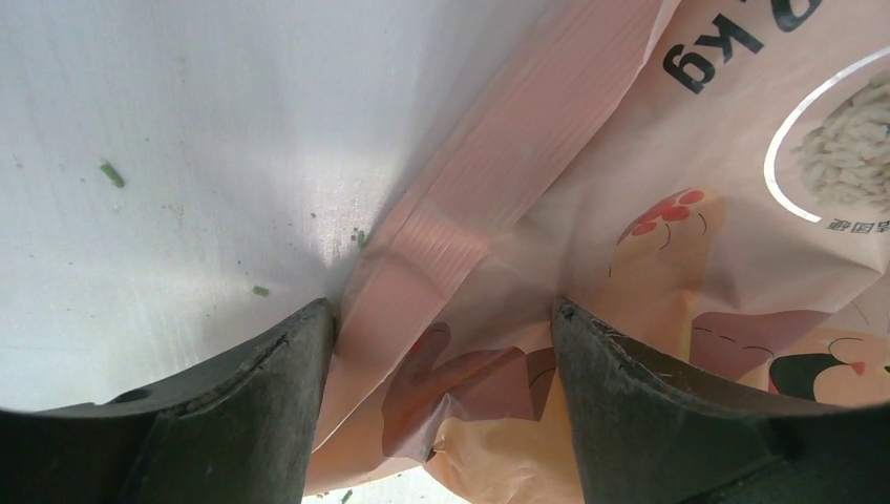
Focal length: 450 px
Forward gap along the gripper's pointing direction between gripper tips and the white strip at column 783, row 131? In cm, please.
=> Approx. 2.9 centimeters.
please estimate depth for the bag at column 705, row 228
In cm, please.
=> About 14.9 centimeters from the camera.
What's the sideways correction so the jaws line up with the bag at column 705, row 228? In cm, please.
=> Estimate: 8.7 centimeters right.
My fingers vs the white strip at column 783, row 131: how far apart, left to right? In cm, please.
=> About 10.0 centimeters right.
